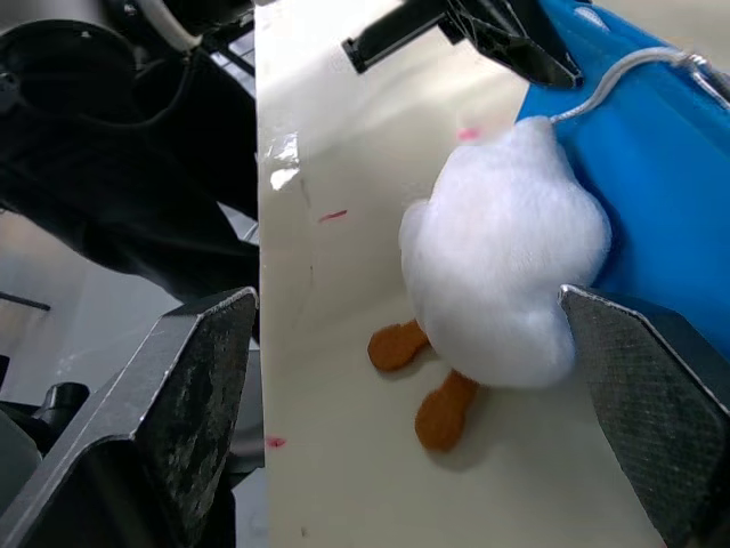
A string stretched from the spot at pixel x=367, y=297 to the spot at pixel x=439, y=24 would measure 12.0 centimetres.
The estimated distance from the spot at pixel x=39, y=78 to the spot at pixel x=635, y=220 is 27.4 centimetres.
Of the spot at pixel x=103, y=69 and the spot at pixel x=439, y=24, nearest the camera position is the spot at pixel x=439, y=24.
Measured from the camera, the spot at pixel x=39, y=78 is 22.6 centimetres away.
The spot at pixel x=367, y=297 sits 20.0 centimetres from the camera.
